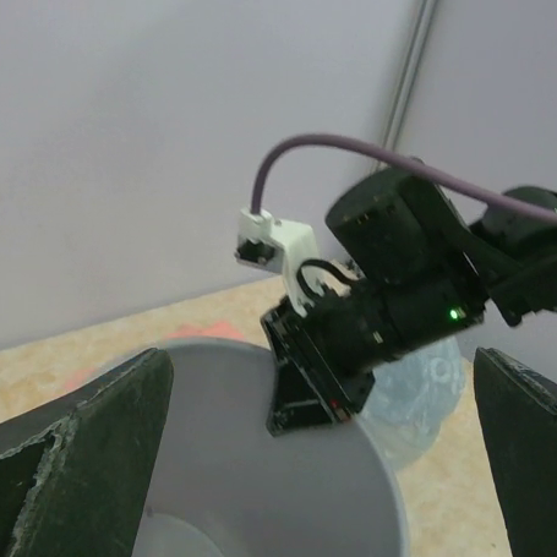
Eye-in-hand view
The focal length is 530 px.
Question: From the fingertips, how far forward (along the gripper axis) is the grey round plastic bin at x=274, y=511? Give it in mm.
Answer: 69 mm

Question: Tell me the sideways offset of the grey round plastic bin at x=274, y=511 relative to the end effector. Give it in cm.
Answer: left: 4.0 cm

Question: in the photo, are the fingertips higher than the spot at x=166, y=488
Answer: yes

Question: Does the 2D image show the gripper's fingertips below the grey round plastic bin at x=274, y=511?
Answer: no

